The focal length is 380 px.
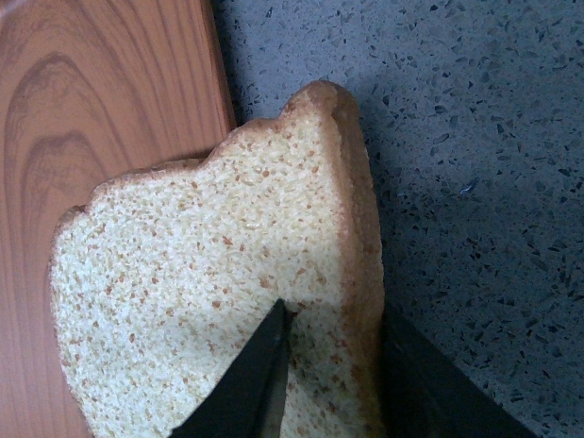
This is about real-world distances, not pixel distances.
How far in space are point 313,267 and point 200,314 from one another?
0.040 meters

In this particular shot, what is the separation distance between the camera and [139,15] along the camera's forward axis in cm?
14.7

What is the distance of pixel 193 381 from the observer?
4.28 inches

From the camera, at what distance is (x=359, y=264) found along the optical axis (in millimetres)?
82

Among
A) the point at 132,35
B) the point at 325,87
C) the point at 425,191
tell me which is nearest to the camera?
the point at 325,87

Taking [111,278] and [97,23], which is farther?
[97,23]

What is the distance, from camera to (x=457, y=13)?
10.7cm

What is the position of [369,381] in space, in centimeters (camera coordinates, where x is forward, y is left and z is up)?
(8.2, -1.7, -3.6)

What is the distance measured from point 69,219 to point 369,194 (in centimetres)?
10.4

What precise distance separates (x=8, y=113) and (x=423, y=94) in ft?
0.624

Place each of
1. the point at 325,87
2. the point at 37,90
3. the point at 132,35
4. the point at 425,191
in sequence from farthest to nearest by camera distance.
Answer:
1. the point at 37,90
2. the point at 132,35
3. the point at 425,191
4. the point at 325,87

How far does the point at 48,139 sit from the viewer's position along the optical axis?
172 millimetres

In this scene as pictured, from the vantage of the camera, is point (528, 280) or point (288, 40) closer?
point (528, 280)

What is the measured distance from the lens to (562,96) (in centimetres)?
9.9

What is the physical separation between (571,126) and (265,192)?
82 millimetres

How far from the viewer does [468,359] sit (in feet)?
0.363

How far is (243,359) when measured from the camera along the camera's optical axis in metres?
0.075

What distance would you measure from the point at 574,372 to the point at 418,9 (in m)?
0.111

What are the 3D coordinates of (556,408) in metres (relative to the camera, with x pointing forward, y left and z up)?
(0.103, -0.073, -0.053)

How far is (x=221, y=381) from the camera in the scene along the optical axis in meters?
0.069

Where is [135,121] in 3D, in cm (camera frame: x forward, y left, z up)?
(15.1, 6.3, 3.9)

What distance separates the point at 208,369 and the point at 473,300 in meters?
0.079

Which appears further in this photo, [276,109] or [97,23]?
[97,23]
